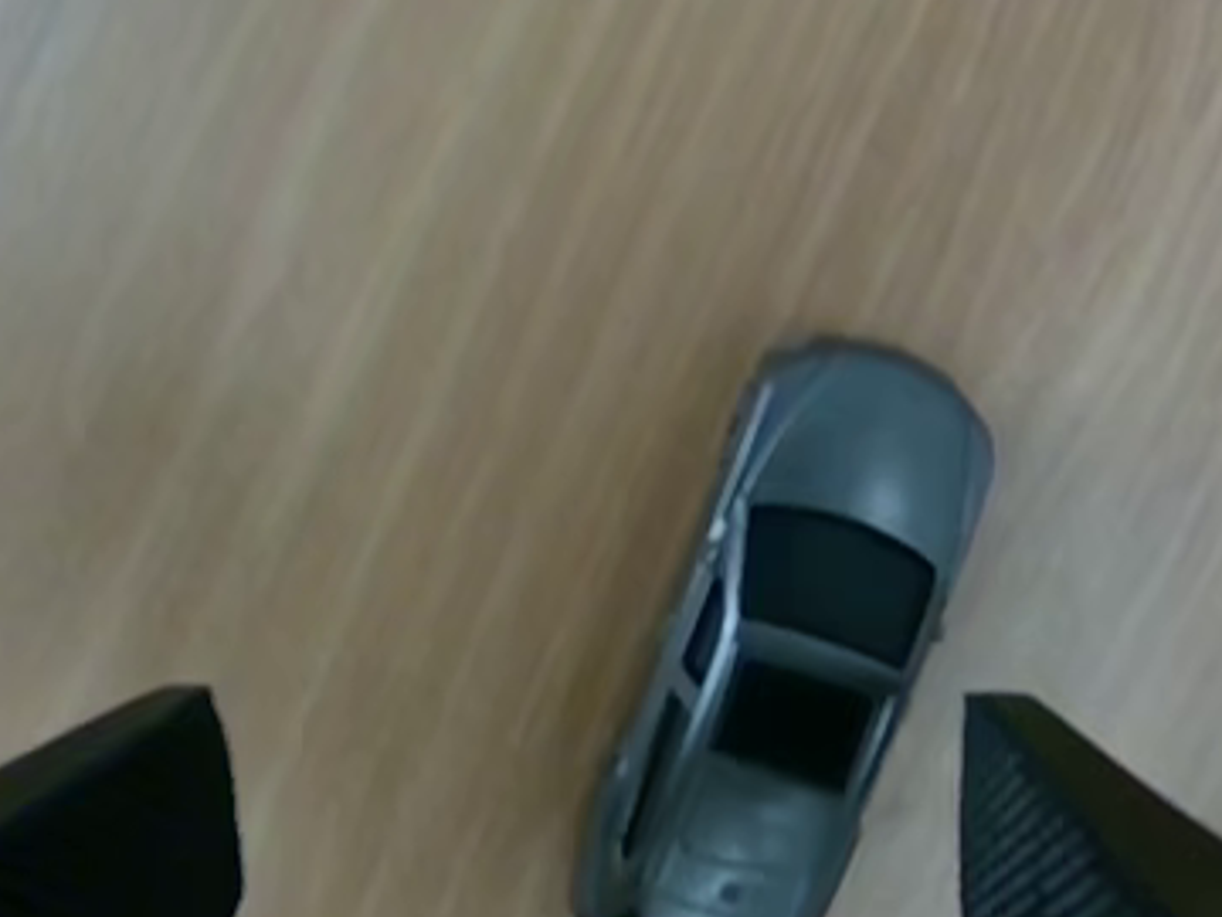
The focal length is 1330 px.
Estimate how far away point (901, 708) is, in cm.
13.8
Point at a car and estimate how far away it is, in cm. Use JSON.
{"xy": [789, 660], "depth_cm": 13.2}
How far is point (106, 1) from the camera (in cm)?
13.1
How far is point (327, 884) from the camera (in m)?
0.147
